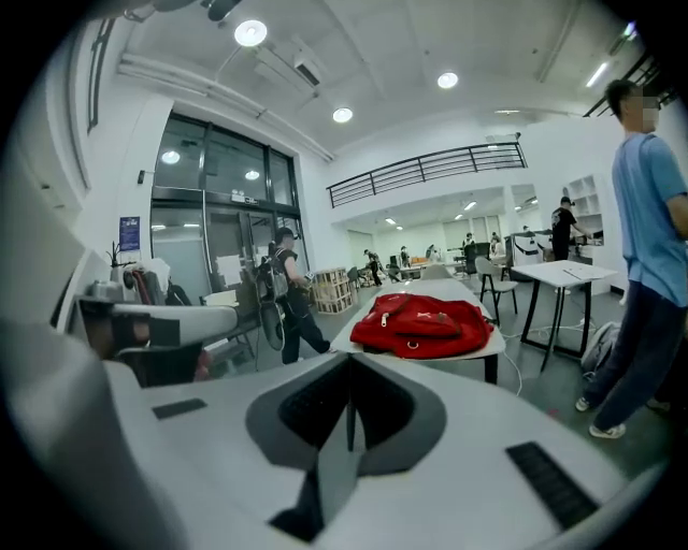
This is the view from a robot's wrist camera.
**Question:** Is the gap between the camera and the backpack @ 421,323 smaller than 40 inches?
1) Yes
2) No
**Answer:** 1)

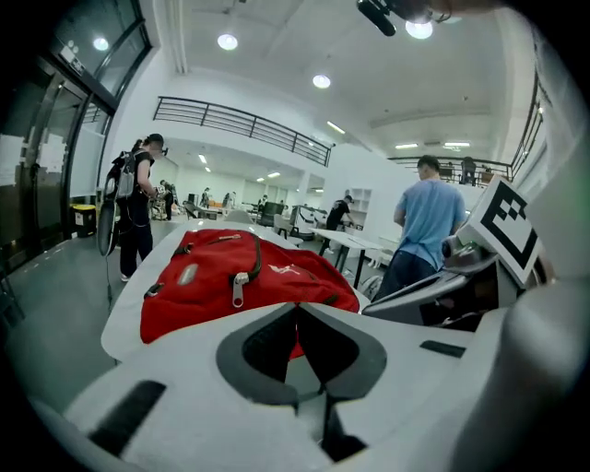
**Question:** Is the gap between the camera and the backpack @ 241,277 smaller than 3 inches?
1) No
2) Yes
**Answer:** 1)

